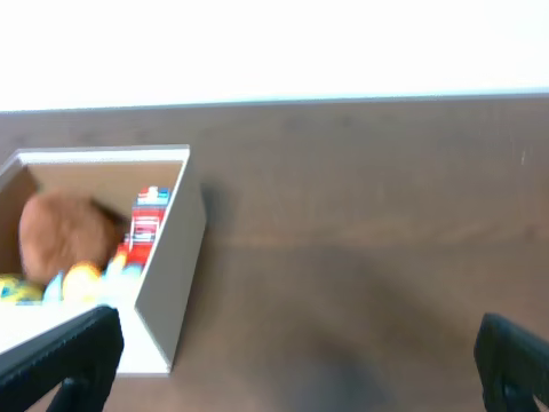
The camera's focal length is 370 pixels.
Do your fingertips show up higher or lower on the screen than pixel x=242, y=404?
The fingertips are higher in the photo.

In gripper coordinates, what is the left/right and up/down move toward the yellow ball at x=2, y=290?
Go 23.6 centimeters left and 11.5 centimeters down.

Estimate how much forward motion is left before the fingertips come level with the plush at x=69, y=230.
The plush at x=69, y=230: 22.2 centimeters.

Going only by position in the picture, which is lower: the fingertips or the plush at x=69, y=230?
In the picture, the fingertips appear lower than the plush at x=69, y=230.

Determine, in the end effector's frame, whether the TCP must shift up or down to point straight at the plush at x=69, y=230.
Go down.

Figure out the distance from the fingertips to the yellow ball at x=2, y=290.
Close to 31.2 centimeters.

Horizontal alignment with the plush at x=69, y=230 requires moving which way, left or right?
Left.

